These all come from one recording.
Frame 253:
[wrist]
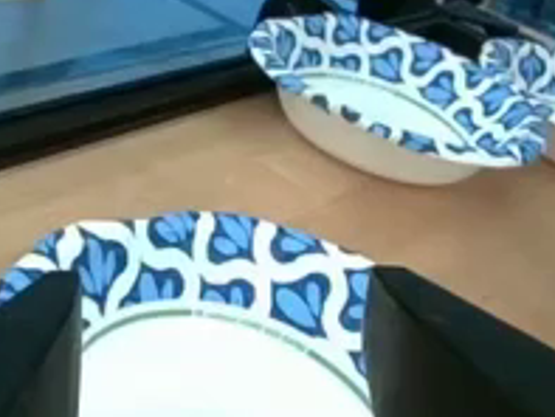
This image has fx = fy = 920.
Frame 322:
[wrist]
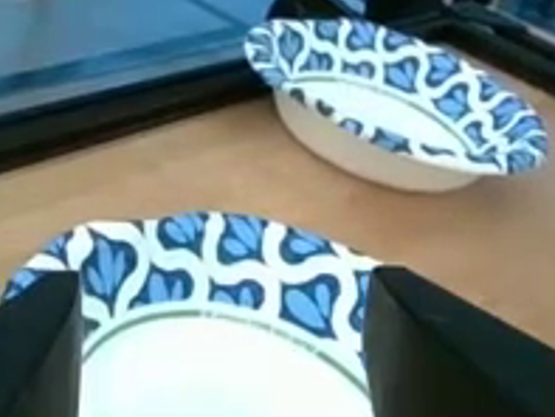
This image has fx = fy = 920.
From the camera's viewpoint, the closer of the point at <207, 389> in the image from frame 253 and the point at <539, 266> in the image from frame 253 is the point at <207, 389> in the image from frame 253.
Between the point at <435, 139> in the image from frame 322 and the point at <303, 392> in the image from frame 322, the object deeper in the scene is the point at <435, 139> in the image from frame 322.
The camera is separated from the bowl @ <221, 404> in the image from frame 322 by 33.0 centimeters.
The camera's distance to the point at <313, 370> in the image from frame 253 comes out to 35.9 centimeters.
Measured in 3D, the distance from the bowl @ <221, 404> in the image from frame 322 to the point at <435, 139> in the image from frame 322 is 30.4 centimeters.
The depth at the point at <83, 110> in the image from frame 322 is 46.4 centimeters.
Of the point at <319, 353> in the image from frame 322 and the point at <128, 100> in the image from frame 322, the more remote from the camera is the point at <128, 100> in the image from frame 322.
